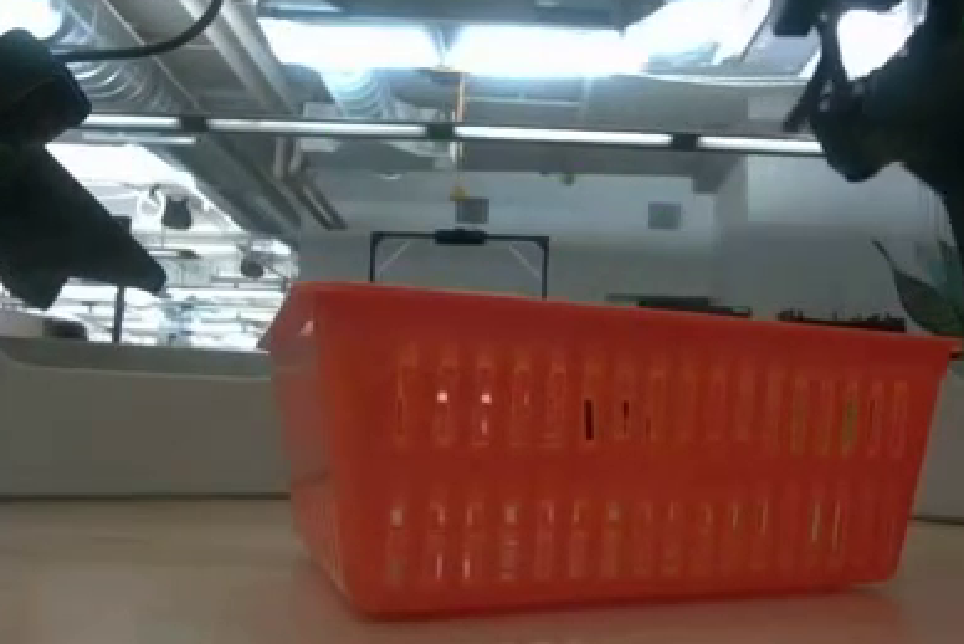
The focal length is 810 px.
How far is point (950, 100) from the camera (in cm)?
32.3
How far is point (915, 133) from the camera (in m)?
0.424
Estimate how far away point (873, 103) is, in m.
0.345
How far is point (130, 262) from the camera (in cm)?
39.6
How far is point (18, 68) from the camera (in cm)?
38.8
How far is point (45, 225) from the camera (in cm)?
38.4
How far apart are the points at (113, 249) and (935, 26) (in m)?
0.415
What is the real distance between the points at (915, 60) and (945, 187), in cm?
6.9
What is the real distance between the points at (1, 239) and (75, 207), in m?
0.035
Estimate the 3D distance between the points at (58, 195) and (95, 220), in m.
0.019
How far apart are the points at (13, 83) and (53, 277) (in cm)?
9.3
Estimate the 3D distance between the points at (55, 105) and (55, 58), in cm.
3.4
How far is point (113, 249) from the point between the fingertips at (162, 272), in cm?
2.5
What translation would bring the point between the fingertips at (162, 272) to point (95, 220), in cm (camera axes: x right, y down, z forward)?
-2.4, -2.3, -1.7
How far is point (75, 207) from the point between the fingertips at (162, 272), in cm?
4.8
